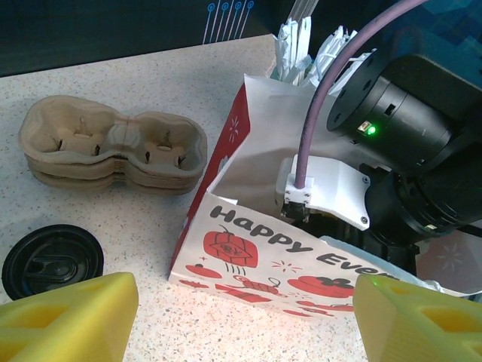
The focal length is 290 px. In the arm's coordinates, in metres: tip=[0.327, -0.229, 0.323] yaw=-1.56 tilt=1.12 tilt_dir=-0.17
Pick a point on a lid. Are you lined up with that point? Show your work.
Lid: pixel (56, 256)
Where the gripper would land if lowered straight down: (156, 356)
Error right in the image ≈ -0.127 m
Error up in the image ≈ 0.088 m
Image right, in the arm's axes = (cos(yaw), sin(yaw)) = (cos(-1.56), sin(-1.56)) = (0.011, -1.000)
Image up, in the arm's axes = (-sin(yaw), cos(yaw)) = (1.000, 0.011)
Move = error right · image right + error up · image up = -0.127 · (0.011, -1.000) + 0.088 · (1.000, 0.011) = (0.087, 0.128) m
New position = tip + move = (0.327, -0.229) + (0.087, 0.128) = (0.414, -0.101) m
Distance to move = √(0.087² + 0.128²) = 0.155 m
Lined up (within 0.02 m)? 0.155 ≥ 0.02, so no
